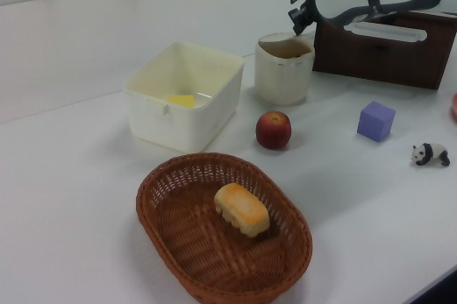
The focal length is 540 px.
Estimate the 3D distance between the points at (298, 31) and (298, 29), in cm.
0.8
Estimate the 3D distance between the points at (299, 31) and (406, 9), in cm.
44.3
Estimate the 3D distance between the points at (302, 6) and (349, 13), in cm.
25.4
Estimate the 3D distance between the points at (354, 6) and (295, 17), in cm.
27.3
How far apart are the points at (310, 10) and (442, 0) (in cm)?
39.6
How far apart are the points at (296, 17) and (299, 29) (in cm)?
8.8
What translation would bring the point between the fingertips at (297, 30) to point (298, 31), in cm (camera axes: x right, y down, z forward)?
0.2, 0.4, -1.5
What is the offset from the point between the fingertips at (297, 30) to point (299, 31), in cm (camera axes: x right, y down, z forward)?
0.4, 0.6, -1.5
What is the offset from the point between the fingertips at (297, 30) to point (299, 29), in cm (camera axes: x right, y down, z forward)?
0.3, 0.0, -1.9
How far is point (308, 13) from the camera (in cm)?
115.4
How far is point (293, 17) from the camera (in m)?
1.147
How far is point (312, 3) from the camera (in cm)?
111.8
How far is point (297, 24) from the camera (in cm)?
117.7
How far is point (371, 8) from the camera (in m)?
0.866
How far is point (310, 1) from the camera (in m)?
1.120
